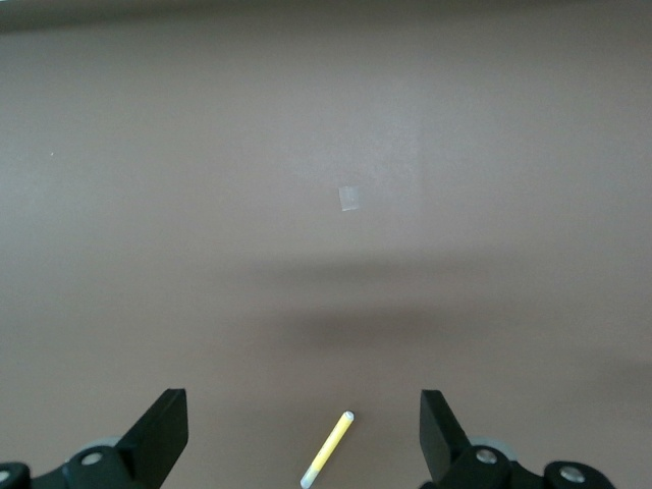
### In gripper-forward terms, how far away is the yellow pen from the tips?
361 millimeters

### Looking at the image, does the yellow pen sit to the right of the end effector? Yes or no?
yes

